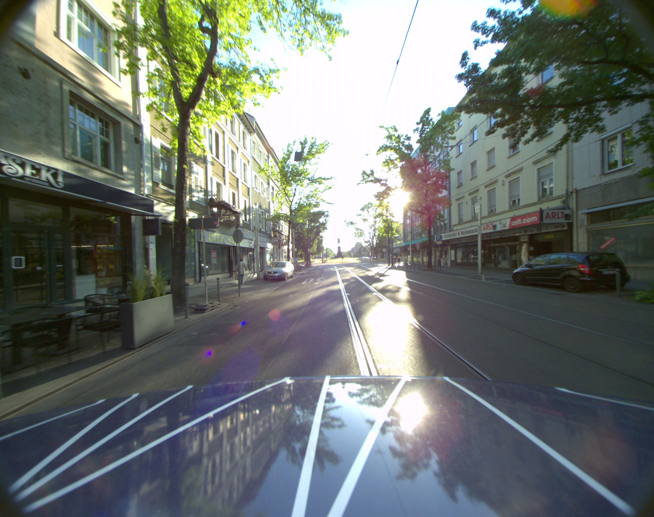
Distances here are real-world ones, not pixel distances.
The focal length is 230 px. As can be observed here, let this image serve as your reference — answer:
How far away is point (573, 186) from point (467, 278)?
7858 millimetres

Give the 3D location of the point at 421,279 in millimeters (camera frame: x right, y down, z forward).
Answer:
(6743, 1335, 16545)

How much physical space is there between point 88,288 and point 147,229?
293 centimetres

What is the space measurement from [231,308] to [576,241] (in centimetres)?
1896

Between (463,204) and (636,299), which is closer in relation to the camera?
(636,299)

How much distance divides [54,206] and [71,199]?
54.5 inches

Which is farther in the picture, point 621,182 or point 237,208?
point 237,208

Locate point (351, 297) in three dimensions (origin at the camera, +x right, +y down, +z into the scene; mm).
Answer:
(1007, 1572, 9908)

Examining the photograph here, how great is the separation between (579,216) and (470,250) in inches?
428

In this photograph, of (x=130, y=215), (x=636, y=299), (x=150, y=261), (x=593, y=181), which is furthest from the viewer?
(x=593, y=181)

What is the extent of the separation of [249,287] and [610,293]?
16.6m

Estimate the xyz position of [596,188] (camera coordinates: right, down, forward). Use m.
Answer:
(14.50, -3.89, 12.42)

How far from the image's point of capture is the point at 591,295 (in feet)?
29.4

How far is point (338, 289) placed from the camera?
12417 millimetres

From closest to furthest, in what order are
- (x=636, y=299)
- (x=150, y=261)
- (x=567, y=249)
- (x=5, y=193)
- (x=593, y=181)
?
(x=5, y=193) < (x=636, y=299) < (x=150, y=261) < (x=593, y=181) < (x=567, y=249)

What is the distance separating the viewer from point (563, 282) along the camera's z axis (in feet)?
31.2

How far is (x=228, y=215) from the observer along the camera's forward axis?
1808cm

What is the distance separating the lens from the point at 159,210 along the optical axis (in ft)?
37.1

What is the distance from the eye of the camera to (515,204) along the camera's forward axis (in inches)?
735

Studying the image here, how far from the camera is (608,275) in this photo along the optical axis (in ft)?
28.0

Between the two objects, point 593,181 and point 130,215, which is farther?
point 593,181

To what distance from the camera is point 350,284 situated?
47.0 ft

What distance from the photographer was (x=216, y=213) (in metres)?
17.7
